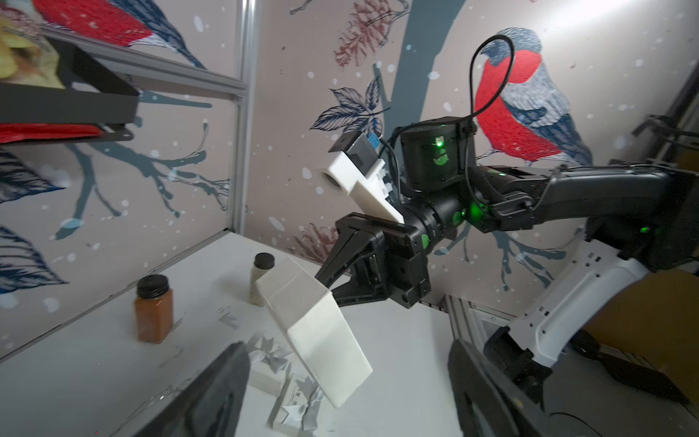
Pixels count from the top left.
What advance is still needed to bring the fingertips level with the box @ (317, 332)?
Something like 0.033 meters.

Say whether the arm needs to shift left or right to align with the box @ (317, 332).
From what I can see, left.

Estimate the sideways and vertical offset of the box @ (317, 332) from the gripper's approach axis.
It's 0.017 meters to the left and 0.030 meters down.

